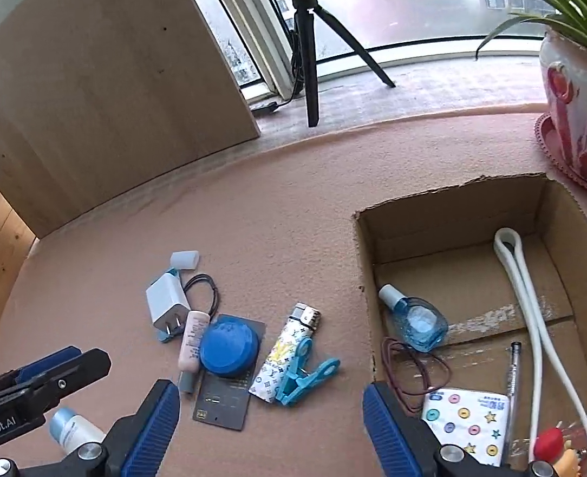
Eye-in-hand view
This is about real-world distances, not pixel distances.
* **spatial distance the spot at <442, 88> to the spot at <195, 200>:** 15.1 inches
* **distant one of the spot at <195, 200>, the spot at <340, 187>:** the spot at <195, 200>
* **straight-line distance the spot at <475, 385> to the spot at <523, 445>:** 2.2 inches
